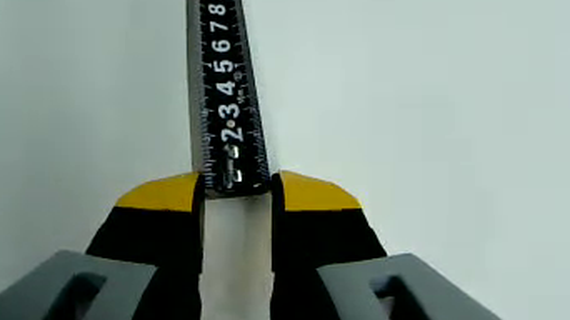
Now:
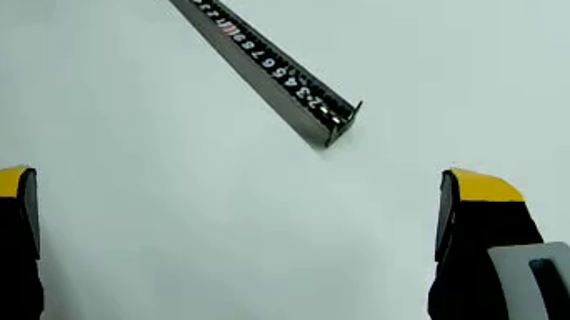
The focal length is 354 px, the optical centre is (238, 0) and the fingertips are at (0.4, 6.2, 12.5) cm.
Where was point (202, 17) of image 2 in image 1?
out of view
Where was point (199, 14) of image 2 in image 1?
out of view
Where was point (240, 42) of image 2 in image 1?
[211, 0]
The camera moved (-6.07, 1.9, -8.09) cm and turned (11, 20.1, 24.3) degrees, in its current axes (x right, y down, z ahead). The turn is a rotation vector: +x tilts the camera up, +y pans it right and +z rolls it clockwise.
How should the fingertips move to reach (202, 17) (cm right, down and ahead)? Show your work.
Match in image 1: out of view, so can't triangulate
Estimated depth ≈ 25.0 cm
Right of the camera = (x - centre x) · depth / focal length = (202 - 238) · 25.0 / 354 = -2.5 cm
Down from the camera = (y - centre y) · depth / focal length = (17 - 0) · 25.0 / 354 = 1.2 cm
Offset = (right, down, depth) - fingertips = (-2.5, 1.2, 25.0) - (0.4, 6.2, 12.5) = (-2.9, -5.0, 12.5) cm
If I closed now, would that point be between the fingertips? no
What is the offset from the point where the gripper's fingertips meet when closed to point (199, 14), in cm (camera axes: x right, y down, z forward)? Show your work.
Match in image 1: out of view, so can't triangulate
Estimated depth ≈ 25.3 cm
Right of the camera = (x - centre x) · depth / focal length = (199 - 238) · 25.3 / 354 = -2.8 cm
Down from the camera = (y - centre y) · depth / focal length = (14 - 0) · 25.3 / 354 = 1.0 cm
Offset = (right, down, depth) - fingertips = (-2.8, 1.0, 25.3) - (0.4, 6.2, 12.5) = (-3.2, -5.2, 12.8) cm
If I closed now, would that point be between the fingertips? no
